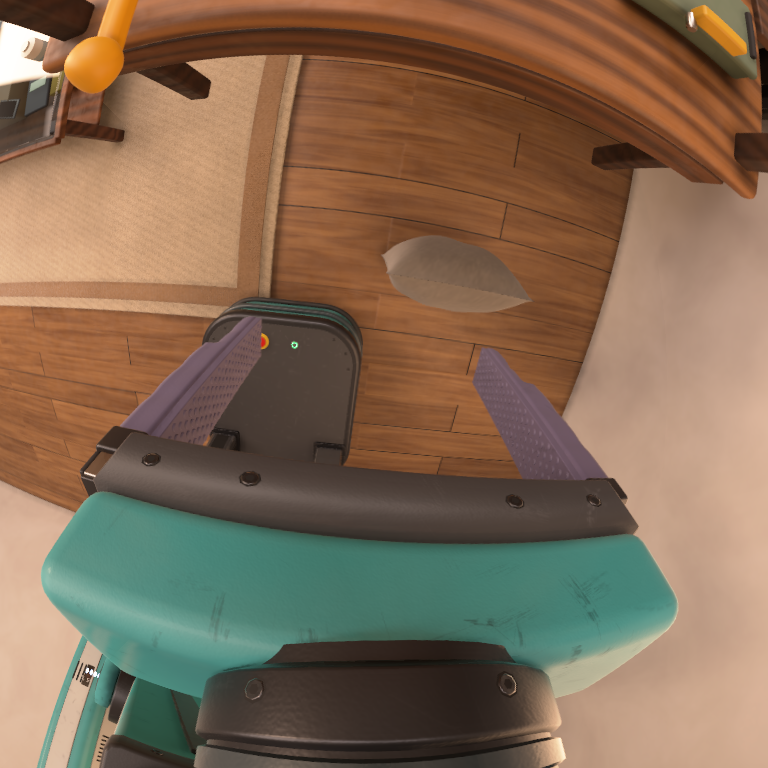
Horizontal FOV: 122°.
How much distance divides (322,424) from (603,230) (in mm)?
1228

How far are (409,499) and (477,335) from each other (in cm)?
125.9

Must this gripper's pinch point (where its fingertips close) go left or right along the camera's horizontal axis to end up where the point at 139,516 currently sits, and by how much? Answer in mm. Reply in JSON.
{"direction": "left", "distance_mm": 37}

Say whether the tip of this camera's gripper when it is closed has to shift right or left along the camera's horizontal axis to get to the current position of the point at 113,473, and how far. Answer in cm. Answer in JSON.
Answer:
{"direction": "left", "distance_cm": 5.0}

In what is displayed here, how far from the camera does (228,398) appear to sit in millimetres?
152

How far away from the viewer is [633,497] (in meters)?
0.941

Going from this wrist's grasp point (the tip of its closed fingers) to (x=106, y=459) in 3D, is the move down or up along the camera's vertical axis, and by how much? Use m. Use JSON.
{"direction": "down", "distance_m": 0.040}

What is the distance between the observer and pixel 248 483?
68 millimetres

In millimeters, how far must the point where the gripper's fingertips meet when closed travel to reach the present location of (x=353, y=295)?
1022

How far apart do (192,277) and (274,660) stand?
131.3cm

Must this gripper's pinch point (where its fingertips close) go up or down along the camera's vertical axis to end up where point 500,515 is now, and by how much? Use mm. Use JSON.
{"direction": "down", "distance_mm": 48}

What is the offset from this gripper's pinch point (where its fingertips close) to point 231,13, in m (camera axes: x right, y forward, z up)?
(-0.156, 0.005, 0.378)

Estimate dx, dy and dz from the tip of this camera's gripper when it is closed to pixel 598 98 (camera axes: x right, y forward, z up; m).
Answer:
(0.269, 0.078, 0.329)

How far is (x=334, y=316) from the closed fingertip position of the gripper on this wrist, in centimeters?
85.2

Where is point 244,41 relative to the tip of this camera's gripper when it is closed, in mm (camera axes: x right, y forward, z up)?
(-162, 66, 398)

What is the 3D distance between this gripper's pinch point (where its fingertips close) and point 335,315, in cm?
85.3

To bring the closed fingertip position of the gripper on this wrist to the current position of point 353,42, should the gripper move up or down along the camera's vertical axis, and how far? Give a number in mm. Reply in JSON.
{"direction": "up", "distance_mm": 381}

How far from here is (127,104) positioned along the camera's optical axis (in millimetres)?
770

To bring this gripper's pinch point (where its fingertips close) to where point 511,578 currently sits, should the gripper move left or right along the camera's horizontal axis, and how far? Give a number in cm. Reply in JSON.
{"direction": "right", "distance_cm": 3.0}

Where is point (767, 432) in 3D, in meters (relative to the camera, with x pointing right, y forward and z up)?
(0.895, 0.491, -0.113)
